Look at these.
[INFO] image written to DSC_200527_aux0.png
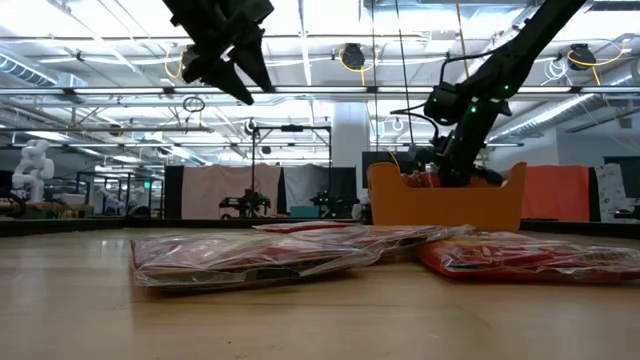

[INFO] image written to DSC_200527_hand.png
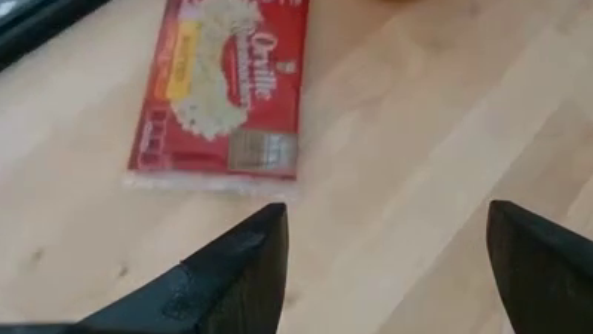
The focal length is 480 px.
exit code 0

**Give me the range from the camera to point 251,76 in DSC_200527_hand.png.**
32.8 centimeters

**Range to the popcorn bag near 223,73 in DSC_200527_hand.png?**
32.9 centimeters

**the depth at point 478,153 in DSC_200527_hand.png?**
32.3 centimeters

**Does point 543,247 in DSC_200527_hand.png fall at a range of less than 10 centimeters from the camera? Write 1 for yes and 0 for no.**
1

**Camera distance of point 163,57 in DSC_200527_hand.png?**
33.5 centimeters

